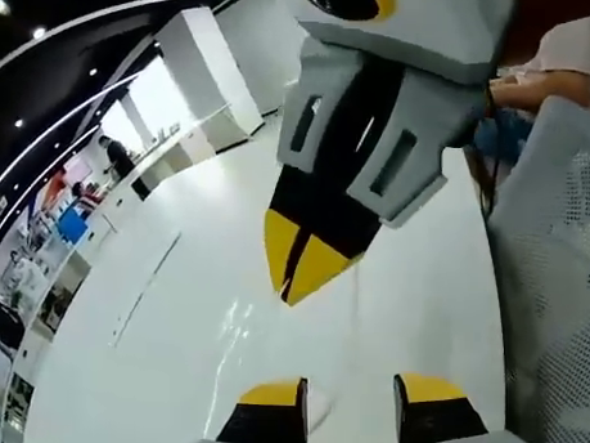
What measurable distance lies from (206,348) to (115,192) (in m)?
2.781

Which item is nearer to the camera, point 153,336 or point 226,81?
point 153,336

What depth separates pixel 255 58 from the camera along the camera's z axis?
441.9 centimetres

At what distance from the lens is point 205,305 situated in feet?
1.187

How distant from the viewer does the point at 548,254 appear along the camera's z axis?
0.474 feet

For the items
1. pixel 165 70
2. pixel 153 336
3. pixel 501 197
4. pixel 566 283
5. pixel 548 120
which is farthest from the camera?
pixel 165 70

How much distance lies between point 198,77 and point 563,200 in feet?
15.496

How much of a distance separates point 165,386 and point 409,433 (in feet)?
1.105

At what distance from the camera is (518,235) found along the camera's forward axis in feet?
0.626

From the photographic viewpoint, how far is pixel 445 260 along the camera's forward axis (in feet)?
0.799

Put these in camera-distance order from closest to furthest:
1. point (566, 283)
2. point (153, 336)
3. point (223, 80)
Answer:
point (566, 283) → point (153, 336) → point (223, 80)

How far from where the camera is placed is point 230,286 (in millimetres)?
369

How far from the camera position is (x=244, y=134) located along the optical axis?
406.4 cm

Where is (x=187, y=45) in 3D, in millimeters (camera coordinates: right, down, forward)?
(-1863, -2809, 3464)

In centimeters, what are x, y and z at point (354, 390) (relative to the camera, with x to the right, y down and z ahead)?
(4.4, 13.9, 18.9)

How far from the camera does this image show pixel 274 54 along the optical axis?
168.89 inches

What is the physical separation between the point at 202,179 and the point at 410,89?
0.852 m

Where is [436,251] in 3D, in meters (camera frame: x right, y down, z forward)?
(0.148, 0.030, 0.258)

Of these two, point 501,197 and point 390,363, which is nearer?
point 390,363

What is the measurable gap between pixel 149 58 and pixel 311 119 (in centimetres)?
635.5

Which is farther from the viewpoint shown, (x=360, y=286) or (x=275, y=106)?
(x=275, y=106)

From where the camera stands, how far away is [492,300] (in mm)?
185

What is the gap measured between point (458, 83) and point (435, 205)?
264mm
